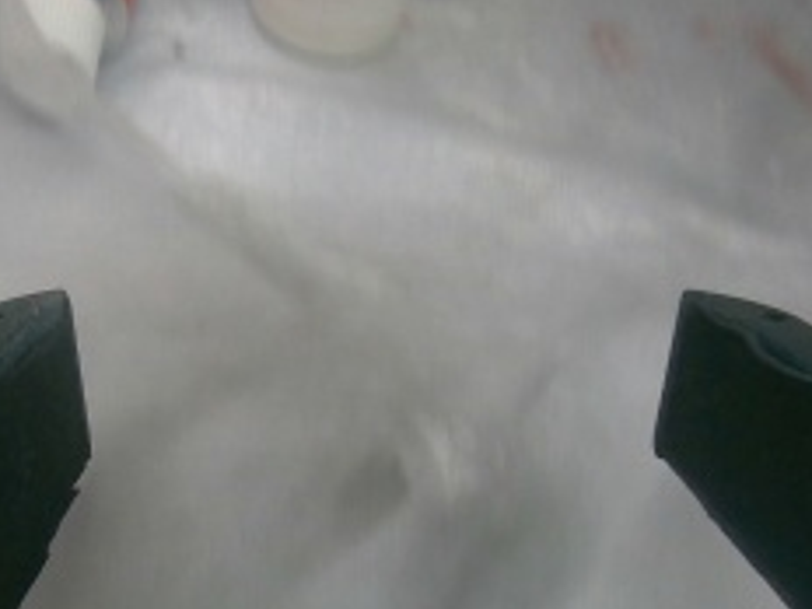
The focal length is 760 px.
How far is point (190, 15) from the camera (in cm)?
14.5
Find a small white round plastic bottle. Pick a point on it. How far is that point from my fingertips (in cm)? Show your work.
Where the fingertips would meet: pixel (370, 353), depth ~ 10.8 cm
Small white round plastic bottle: pixel (327, 8), depth ~ 14.8 cm
Forward = object depth - fingertip depth = 14.8 - 10.8 = 4.0 cm
Right of the fingertips ~ -0.7 cm
Down from the fingertips ~ -6.9 cm
Total distance = sqrt(forward**2 + right**2 + down**2) = sqrt(4.0**2 + (-0.7)**2 + (-6.9)**2) = 8.0 cm
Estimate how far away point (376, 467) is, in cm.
11.1
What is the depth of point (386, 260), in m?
0.13
